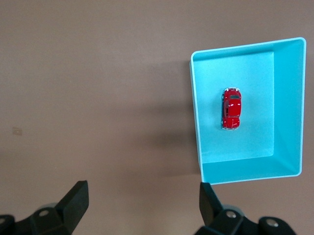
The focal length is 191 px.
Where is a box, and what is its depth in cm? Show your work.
Pixel: (195, 112)
Opposite edges: (194, 117), (304, 106)
Size in pixels = √((304 - 194)² + (117 - 106)²) = 111 px
Actual size ≈ 24.2 cm
Distance from the camera = focal length × actual size / size in pixels = 191 × 24.2 / 111 = 41.6 cm
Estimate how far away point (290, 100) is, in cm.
45.3
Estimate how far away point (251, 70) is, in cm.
50.4
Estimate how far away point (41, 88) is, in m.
0.533
